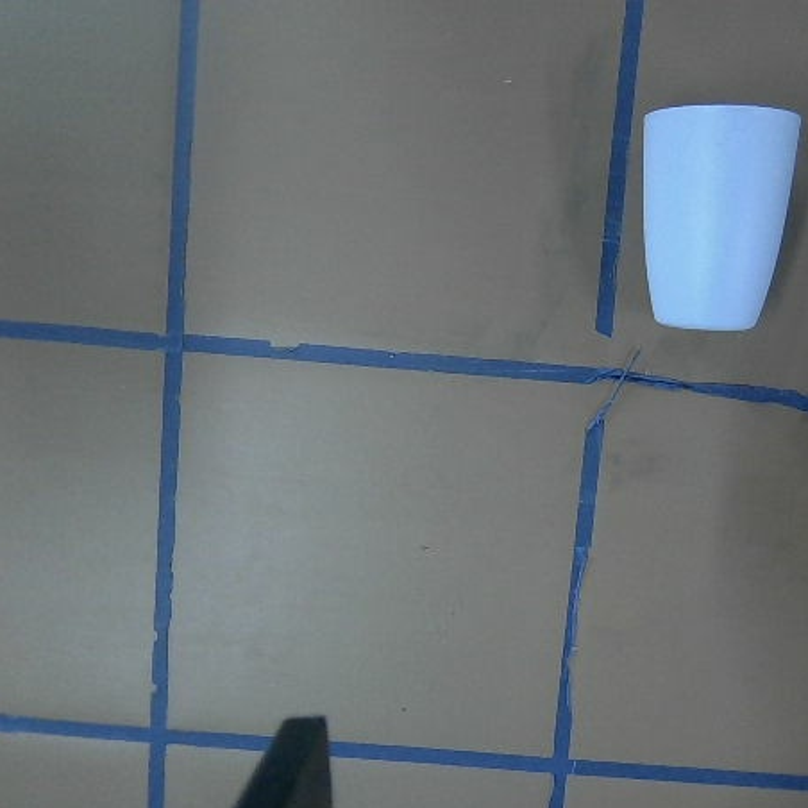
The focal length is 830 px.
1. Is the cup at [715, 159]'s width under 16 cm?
Yes
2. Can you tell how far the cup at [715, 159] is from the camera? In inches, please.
Its depth is about 15.7 in.
